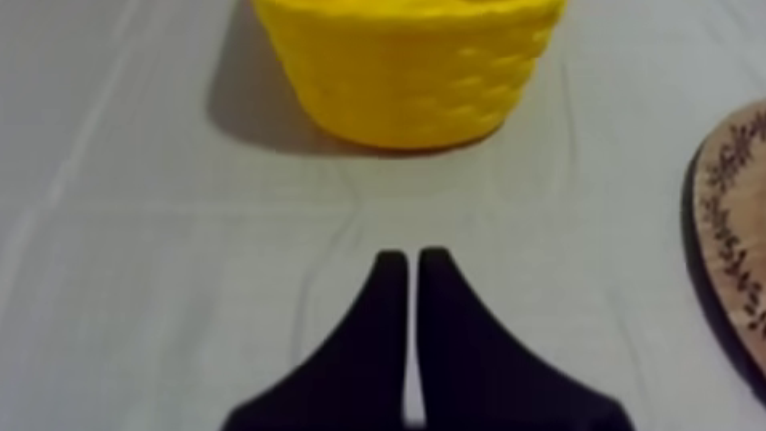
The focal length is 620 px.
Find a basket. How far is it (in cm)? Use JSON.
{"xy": [412, 93], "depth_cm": 35.2}
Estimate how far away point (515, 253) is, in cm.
34.8
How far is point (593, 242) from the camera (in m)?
0.353
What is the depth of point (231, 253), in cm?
33.6
